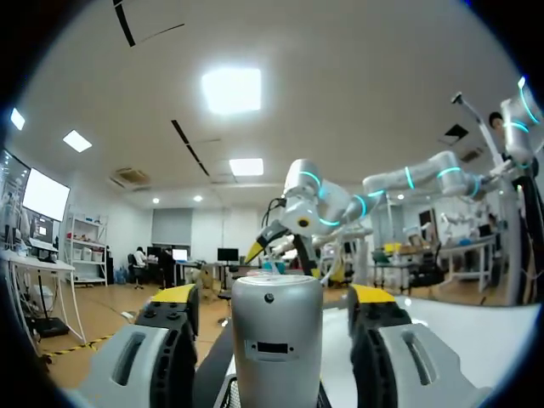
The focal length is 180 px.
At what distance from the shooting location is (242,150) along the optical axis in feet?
9.236

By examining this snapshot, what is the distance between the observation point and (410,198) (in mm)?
4688

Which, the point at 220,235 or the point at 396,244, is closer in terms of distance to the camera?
the point at 396,244

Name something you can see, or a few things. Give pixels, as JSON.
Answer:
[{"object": "probe", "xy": [276, 341]}]

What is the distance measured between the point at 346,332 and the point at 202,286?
345.7 centimetres

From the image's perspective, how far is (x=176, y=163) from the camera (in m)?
2.933

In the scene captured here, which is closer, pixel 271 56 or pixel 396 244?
pixel 271 56

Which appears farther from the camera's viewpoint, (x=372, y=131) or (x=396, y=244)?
(x=396, y=244)

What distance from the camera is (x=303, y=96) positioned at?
1774 mm

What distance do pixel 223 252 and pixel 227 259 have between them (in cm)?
23.1

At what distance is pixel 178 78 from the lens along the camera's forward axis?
129.4 centimetres

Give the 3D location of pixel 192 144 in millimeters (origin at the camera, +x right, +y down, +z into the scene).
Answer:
(-1316, -1029, 2485)

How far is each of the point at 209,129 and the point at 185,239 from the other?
3.758m

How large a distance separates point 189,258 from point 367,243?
4670 millimetres

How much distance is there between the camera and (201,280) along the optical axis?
10.224 feet

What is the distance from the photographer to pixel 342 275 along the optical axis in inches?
165.25

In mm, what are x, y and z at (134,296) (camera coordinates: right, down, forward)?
(-2888, 1754, 2508)

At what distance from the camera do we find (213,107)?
1.727 m
